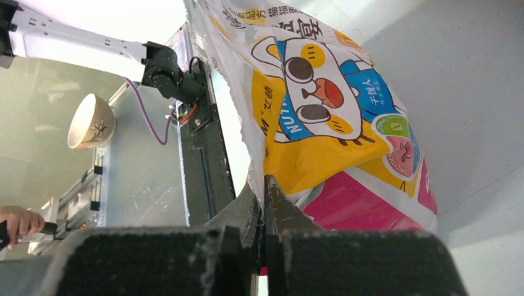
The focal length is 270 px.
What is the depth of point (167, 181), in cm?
61.4
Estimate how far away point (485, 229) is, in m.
0.26
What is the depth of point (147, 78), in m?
0.53
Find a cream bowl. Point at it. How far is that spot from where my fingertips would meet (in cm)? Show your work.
Where the fingertips would meet: pixel (263, 179), depth ≈ 14.9 cm
Cream bowl: pixel (89, 123), depth ≈ 78.6 cm
Forward = object depth − fingertip depth = 78.6 − 14.9 = 63.7 cm
Right of the fingertips ≈ -52.1 cm
Down from the fingertips ≈ -9.5 cm
Total distance = √(forward² + right² + down²) = √(63.7² + (-52.1)² + (-9.5)²) = 82.8 cm
